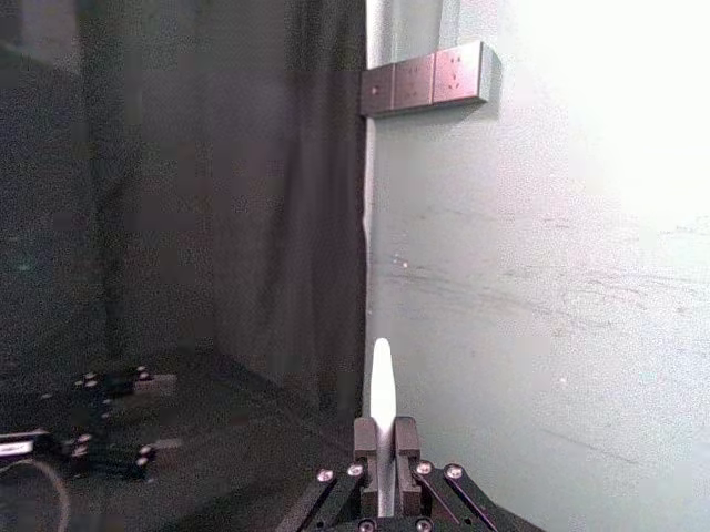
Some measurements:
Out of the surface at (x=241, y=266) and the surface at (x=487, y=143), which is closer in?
the surface at (x=487, y=143)
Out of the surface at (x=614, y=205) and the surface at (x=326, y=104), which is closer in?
the surface at (x=614, y=205)
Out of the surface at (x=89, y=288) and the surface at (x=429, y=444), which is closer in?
the surface at (x=89, y=288)
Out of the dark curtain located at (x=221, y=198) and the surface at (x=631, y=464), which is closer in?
the surface at (x=631, y=464)
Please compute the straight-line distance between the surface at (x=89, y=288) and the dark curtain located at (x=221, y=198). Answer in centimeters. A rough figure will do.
27 centimetres
